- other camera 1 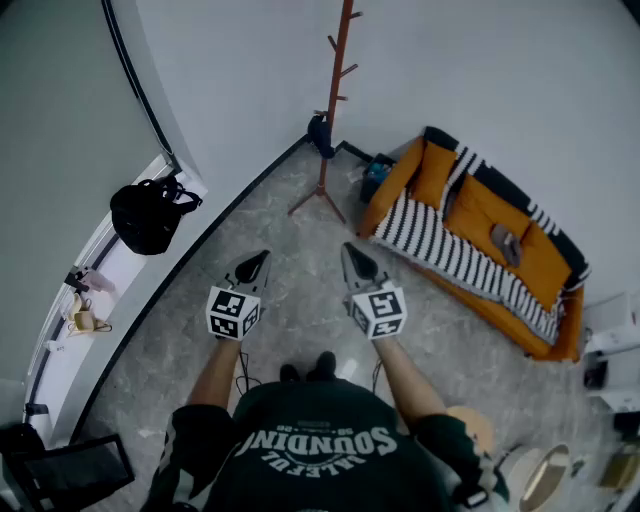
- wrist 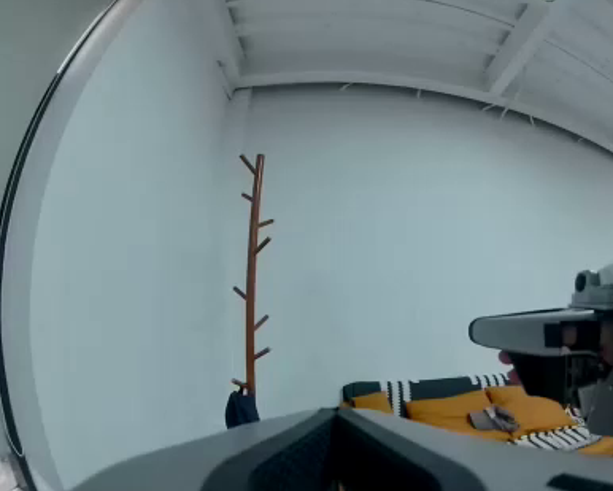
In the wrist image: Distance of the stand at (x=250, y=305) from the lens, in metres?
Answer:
It's 0.82 metres away.
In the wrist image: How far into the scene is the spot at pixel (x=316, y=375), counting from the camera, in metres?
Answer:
Approximately 1.22 metres.
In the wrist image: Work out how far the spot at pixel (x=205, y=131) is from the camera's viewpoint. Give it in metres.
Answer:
It's about 1.33 metres away.
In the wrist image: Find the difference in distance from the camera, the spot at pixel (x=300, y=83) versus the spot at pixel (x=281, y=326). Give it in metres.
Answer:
About 0.35 metres.
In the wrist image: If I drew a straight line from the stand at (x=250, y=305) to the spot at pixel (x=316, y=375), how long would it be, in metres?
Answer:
It comes to 0.70 metres.
